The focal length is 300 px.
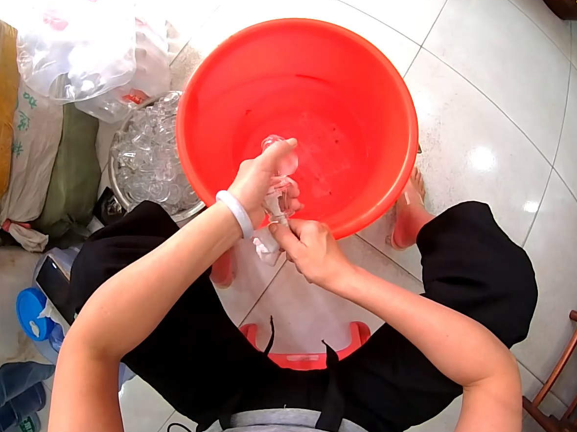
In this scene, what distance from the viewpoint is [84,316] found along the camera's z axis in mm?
229

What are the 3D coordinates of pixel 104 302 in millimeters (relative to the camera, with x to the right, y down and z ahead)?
(-175, 83, 240)

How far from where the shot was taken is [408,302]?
0.288m

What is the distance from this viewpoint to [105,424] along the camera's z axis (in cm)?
17.6

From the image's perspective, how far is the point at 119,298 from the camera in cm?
24.7

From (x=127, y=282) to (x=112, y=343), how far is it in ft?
0.211

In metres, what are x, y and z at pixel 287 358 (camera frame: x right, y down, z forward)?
(0.002, 0.286, 0.559)

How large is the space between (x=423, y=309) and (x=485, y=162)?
0.644 meters

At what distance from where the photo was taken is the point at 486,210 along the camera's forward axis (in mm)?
443

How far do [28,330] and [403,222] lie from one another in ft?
2.710

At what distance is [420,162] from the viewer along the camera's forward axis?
0.725 m

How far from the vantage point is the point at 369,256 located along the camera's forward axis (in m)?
0.734

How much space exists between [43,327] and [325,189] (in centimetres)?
68.2

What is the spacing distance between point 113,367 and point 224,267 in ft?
1.406

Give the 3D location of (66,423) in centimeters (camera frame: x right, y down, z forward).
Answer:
(-17.8, 17.0, 15.0)

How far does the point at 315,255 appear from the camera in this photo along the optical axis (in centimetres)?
32.5

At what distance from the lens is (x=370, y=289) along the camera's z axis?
0.304 metres

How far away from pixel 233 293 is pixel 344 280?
1.537ft
